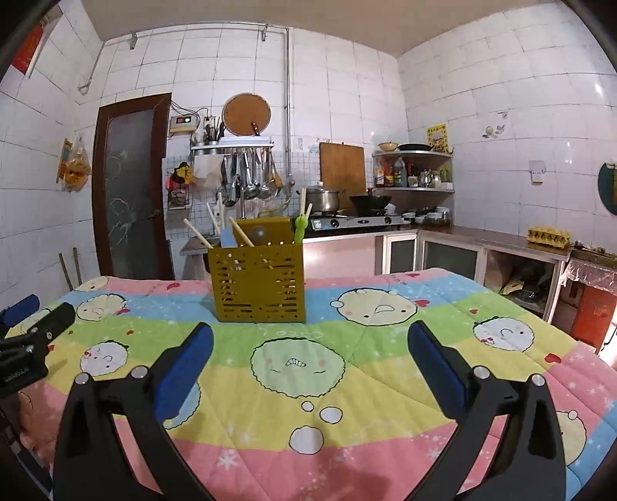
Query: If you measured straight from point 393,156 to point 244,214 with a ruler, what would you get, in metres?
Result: around 1.390 metres
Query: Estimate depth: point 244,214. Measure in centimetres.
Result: around 163.9 centimetres
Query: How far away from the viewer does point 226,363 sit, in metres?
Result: around 0.259 metres
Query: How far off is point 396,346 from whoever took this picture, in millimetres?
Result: around 278 millimetres
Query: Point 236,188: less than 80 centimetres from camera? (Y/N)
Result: N
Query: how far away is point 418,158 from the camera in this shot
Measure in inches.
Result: around 74.1 inches
